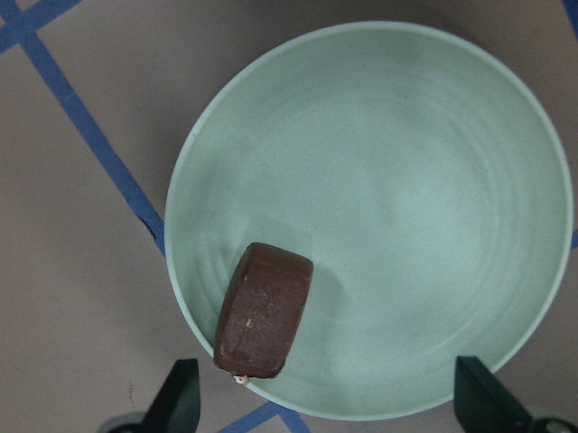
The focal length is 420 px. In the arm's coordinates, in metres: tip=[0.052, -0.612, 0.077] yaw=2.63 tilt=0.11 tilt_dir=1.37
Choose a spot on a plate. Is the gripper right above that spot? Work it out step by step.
Plate: at (380, 151)
Where the gripper would land: (309, 296)
Gap right in the picture ≈ 0.036 m
Gap up in the picture ≈ 0.079 m
Picture right, in the arm's axes = (cos(yaw), sin(yaw)) = (cos(2.63), sin(2.63)) = (-0.872, 0.490)
Picture up, in the arm's axes = (-sin(yaw), cos(yaw)) = (-0.490, -0.872)
Move = gap right * picture right + gap up * picture up = 0.036 * (-0.872, 0.490) + 0.079 * (-0.490, -0.872) = (-0.070, -0.051) m
Goal = tip + move = (0.052, -0.612) + (-0.070, -0.051) = (-0.018, -0.663) m
Distance to move = sqrt((-0.070)^2 + (-0.051)^2) = 0.087 m
Lined up (within 0.02 m)? 0.087 >= 0.02, so no
